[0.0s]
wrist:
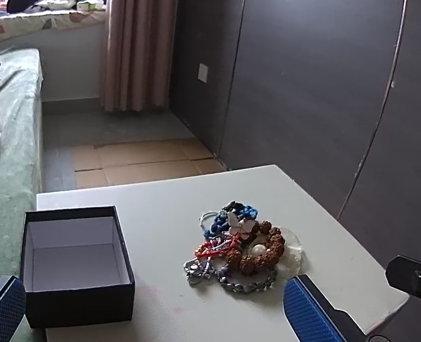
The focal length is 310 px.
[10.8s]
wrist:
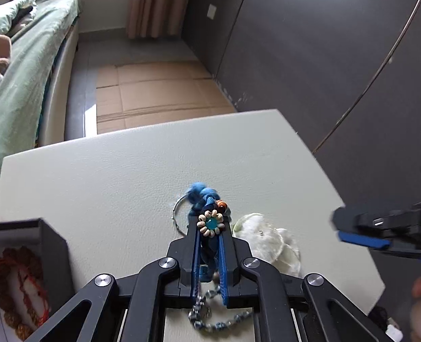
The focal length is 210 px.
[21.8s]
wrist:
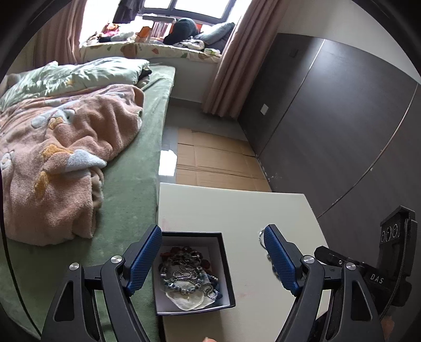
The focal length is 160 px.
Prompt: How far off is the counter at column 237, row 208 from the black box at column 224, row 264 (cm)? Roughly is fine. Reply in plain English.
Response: The black box at column 224, row 264 and the counter at column 237, row 208 sit about 17 cm from each other.

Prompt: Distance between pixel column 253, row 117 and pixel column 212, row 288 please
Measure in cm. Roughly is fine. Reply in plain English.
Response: The Euclidean distance from pixel column 253, row 117 to pixel column 212, row 288 measures 154 cm.

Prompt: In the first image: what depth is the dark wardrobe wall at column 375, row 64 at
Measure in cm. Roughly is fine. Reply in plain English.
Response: The distance from the camera to the dark wardrobe wall at column 375, row 64 is 71 cm.

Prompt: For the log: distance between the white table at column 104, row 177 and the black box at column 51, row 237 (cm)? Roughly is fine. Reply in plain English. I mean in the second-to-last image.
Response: The distance of the white table at column 104, row 177 from the black box at column 51, row 237 is about 10 cm.

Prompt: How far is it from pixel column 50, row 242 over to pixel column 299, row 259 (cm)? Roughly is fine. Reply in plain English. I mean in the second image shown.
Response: Pixel column 50, row 242 and pixel column 299, row 259 are 24 cm apart.

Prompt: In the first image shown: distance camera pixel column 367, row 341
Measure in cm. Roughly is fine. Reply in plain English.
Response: Relative to the camera, pixel column 367, row 341 sits at a depth of 7 cm.

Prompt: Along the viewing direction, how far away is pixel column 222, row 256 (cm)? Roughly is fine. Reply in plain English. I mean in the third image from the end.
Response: The distance from the camera to pixel column 222, row 256 is 37 cm.

